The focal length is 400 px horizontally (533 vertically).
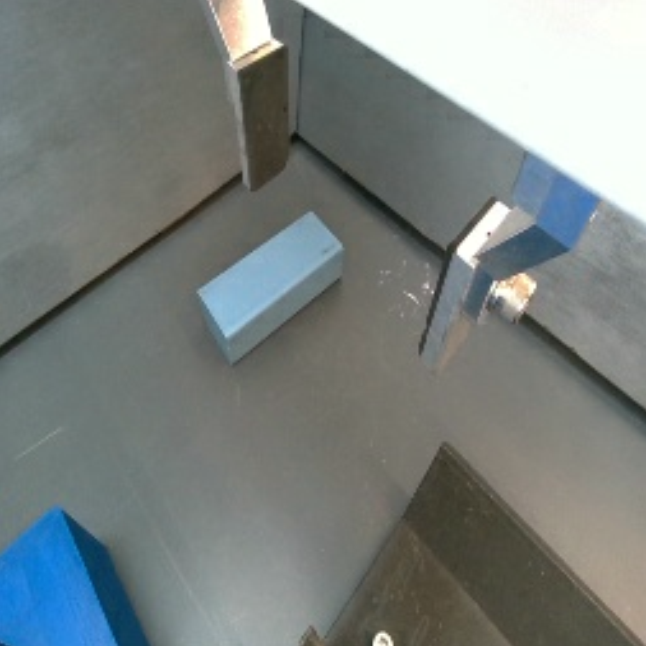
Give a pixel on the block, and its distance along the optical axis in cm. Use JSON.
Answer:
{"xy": [269, 284], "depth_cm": 27.5}

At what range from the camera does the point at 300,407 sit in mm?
260

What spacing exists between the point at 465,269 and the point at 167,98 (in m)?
0.300

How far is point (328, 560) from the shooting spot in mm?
216

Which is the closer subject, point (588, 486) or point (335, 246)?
point (588, 486)

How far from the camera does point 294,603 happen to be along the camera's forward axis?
8.10 inches

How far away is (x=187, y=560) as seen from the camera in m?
0.214

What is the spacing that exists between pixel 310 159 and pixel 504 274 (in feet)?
1.010

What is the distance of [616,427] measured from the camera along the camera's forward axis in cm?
25.7

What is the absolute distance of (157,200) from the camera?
32.2cm

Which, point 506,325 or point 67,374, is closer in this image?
point 67,374

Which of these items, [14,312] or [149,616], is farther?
[14,312]

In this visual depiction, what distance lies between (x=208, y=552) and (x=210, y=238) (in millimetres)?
190

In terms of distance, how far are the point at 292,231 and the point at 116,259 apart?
139mm

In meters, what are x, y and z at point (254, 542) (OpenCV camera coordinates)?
(-0.038, 0.091, 0.219)

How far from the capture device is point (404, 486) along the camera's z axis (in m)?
0.236

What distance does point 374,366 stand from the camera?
27.5cm

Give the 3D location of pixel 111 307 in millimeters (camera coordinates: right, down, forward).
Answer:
(-159, -9, 296)
